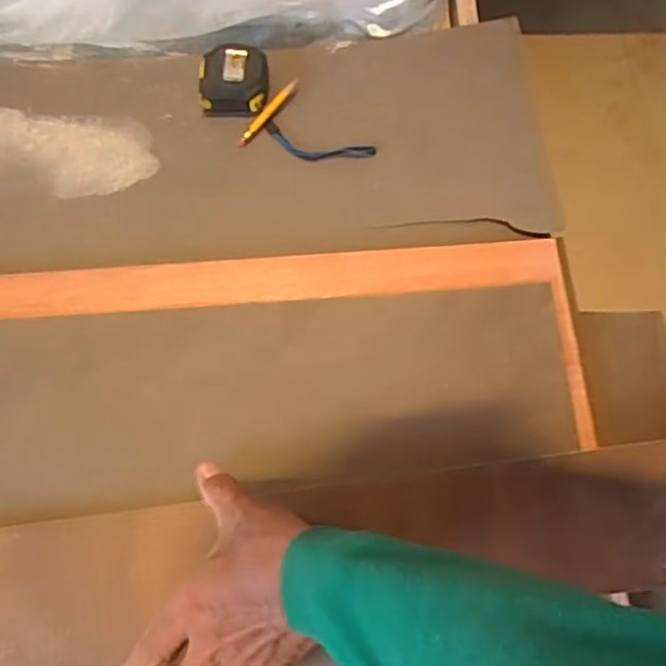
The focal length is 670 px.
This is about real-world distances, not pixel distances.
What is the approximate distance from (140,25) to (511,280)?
41.7cm

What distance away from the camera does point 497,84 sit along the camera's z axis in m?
0.64

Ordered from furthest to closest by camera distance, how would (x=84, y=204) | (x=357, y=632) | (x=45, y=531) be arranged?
(x=84, y=204) → (x=45, y=531) → (x=357, y=632)

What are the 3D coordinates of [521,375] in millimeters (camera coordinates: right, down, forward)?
(149, 34, 544)

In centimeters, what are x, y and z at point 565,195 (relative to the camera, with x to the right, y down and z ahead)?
(34.2, -20.3, 100.7)

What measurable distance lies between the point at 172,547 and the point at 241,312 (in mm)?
189

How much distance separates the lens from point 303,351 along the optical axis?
54.3 centimetres

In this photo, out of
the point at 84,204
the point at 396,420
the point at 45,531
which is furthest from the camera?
the point at 84,204

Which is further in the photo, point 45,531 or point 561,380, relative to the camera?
point 561,380

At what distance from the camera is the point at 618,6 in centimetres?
114.8

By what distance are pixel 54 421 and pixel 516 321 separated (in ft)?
1.23

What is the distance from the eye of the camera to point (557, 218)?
1.934 feet

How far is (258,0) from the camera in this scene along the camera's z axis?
0.62m

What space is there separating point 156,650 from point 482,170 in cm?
46.3

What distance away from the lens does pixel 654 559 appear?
1.605 ft

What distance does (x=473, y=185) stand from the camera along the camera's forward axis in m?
0.60

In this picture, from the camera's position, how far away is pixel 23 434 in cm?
50.6

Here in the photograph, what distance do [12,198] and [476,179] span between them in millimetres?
419

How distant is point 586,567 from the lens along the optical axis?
483 millimetres

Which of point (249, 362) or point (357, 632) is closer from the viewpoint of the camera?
point (357, 632)

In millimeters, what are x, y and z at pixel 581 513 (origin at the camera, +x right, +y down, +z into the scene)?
(177, 129, 494)

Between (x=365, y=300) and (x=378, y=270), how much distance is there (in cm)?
2.9
